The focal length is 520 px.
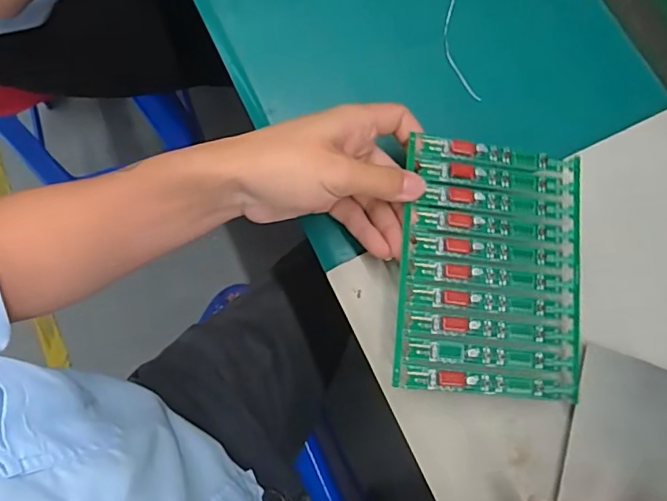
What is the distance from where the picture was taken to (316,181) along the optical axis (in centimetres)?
30.3

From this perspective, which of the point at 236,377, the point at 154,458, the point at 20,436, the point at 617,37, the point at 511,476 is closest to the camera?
the point at 20,436

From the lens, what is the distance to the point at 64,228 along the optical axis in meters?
0.337

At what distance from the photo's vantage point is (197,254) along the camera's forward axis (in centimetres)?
112.6

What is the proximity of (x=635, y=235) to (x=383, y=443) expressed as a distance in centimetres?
70.0

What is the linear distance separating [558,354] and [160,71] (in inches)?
24.28

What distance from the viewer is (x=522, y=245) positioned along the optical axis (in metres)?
0.340

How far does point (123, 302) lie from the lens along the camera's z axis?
1.089 meters

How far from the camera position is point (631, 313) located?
0.356 metres

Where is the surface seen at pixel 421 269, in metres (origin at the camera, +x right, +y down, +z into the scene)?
(0.056, 0.012, 0.330)

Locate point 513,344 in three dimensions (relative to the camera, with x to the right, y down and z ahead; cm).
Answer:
(11.4, 6.0, 32.7)

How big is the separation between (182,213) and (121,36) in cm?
46.6

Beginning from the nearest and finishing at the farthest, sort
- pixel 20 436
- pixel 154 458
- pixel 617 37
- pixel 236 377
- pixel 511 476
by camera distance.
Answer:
pixel 20 436 → pixel 511 476 → pixel 154 458 → pixel 617 37 → pixel 236 377

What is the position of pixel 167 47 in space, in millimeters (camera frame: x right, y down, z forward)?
(-218, -267, 680)

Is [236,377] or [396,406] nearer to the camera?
[396,406]

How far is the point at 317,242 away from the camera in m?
0.368

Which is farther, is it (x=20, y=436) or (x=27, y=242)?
(x=27, y=242)

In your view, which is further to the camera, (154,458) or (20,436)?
(154,458)

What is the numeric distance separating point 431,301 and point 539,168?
121mm

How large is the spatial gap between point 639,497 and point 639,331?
0.105m

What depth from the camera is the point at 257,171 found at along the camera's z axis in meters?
0.301

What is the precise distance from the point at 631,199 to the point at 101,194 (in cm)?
36.9

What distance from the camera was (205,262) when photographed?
111.9 centimetres
